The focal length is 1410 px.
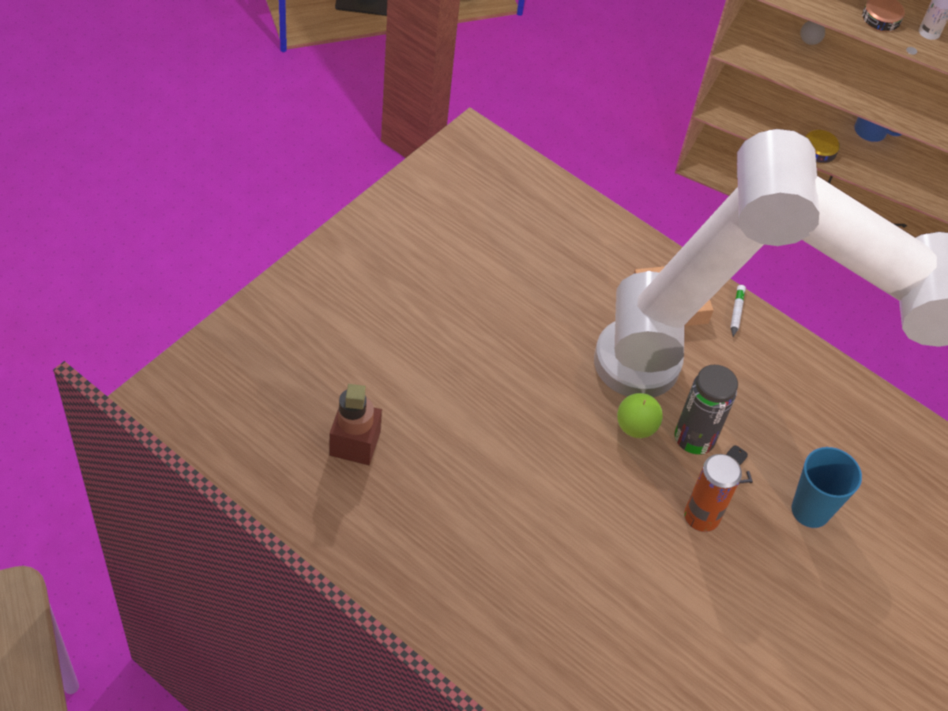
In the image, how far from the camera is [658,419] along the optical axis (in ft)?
6.727

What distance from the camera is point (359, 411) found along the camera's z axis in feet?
6.374

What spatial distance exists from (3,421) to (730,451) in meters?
1.647

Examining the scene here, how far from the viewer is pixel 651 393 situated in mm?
2112

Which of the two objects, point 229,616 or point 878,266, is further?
point 229,616

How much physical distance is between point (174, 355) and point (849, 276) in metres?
1.916

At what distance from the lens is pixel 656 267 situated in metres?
2.232

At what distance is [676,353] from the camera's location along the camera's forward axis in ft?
6.696

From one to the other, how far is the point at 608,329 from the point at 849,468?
41.8 centimetres

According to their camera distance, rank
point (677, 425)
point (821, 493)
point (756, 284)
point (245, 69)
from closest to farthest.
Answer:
point (821, 493)
point (677, 425)
point (756, 284)
point (245, 69)

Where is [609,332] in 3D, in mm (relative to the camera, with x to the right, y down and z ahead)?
(207, -34, 2150)

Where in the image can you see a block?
[355,396]

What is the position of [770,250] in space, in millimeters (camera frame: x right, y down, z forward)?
(728, -257, 3455)

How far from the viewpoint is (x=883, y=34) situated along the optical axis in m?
3.047

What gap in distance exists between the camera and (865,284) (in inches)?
134.65

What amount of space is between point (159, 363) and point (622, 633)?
2.572 ft

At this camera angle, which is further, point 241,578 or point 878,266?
point 241,578

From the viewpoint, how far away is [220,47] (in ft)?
12.128

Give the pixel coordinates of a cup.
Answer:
(830,479)
